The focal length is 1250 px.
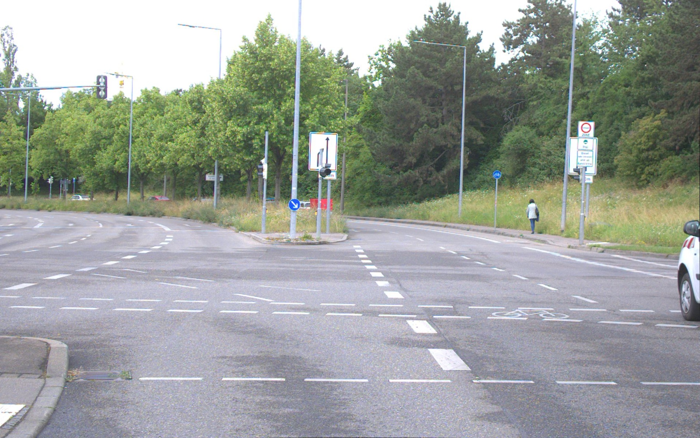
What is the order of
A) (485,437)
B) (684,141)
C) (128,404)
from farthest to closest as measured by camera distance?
(684,141)
(128,404)
(485,437)

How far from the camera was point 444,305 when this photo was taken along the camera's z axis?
716 inches

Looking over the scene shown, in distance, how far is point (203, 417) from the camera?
28.4ft

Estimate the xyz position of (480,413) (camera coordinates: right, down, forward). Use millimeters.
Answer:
(947, 1407, 8914)

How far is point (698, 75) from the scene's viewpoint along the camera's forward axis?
70401mm

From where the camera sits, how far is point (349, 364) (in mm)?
11340

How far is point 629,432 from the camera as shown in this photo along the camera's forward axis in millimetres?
8262

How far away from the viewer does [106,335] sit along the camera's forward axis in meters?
13.2

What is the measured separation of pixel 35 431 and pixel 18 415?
59 centimetres

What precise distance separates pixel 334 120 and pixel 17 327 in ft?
159

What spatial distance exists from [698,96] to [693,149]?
303 cm

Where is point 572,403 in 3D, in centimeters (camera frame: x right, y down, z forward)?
(169, 141, 941)

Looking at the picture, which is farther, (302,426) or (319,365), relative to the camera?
(319,365)

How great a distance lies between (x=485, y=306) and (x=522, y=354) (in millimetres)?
6090

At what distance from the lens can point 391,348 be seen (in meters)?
12.5

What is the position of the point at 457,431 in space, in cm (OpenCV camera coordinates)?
(72, 141, 817)

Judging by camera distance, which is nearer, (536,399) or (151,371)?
(536,399)

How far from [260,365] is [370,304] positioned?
714 centimetres

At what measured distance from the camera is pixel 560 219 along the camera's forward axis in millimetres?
59754

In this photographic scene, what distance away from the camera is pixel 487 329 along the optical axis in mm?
14622

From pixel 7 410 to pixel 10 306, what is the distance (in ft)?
28.5

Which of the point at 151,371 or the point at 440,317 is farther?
the point at 440,317

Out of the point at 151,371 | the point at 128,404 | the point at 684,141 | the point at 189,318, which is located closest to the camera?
the point at 128,404
